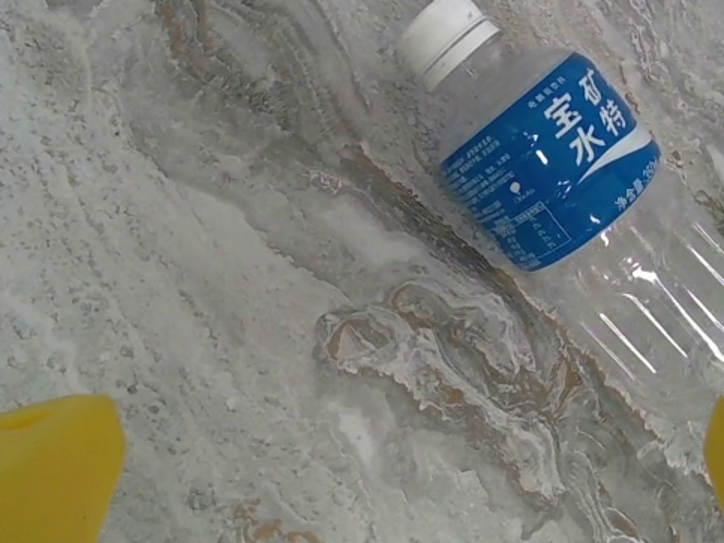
Give your best guess for how wide the cap at pixel (451, 26) is. Answer in centimetres. Digits only.
Answer: 2.0
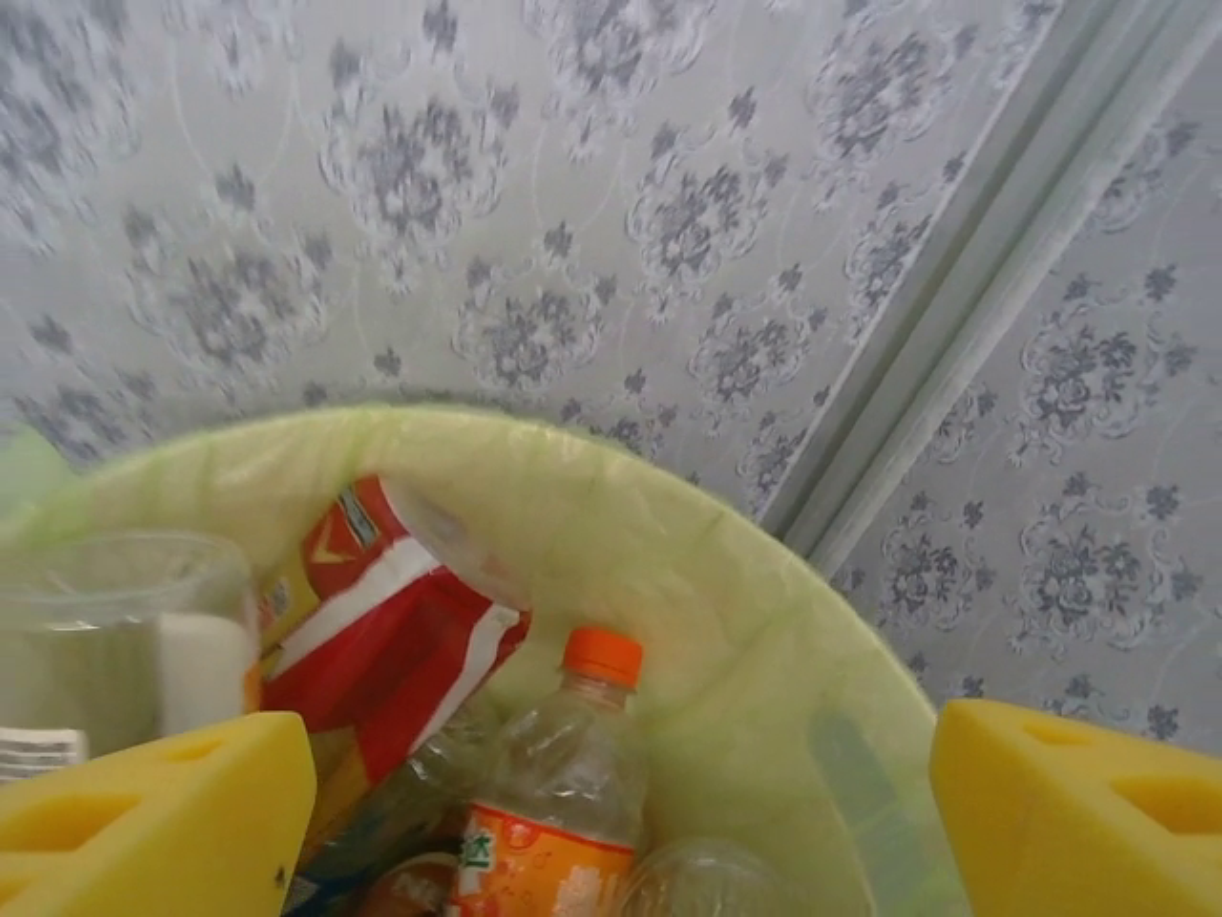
Give your best guess for how wide the orange cap at pixel (596, 654) is. Answer in centimetres. Digits only.
Answer: 1.8
